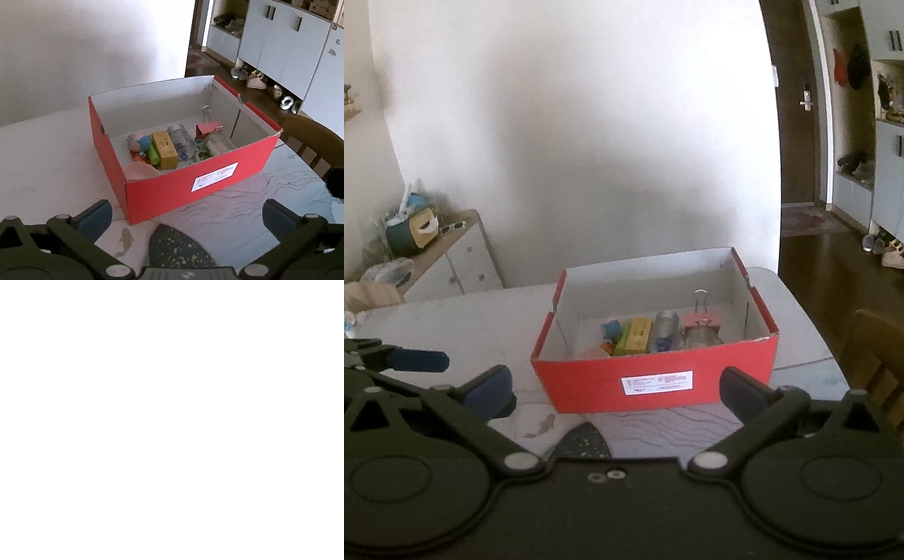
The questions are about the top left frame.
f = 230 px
Seen from the camera, the pink bowl at pixel [140, 171] lies at a depth of 0.41 m.
Looking at the yellow block at pixel [164, 149] and the wooden chair at pixel [316, 137], the one further back is the wooden chair.
Seen from the camera, the table at pixel [18, 162] lies at a depth of 0.41 m.
A string stretched from the yellow block at pixel [164, 149] to the pink binder clip at pixel [208, 128] would measure 0.10 m.
The red box at pixel [180, 184] lies at roughly 0.32 m from the camera.
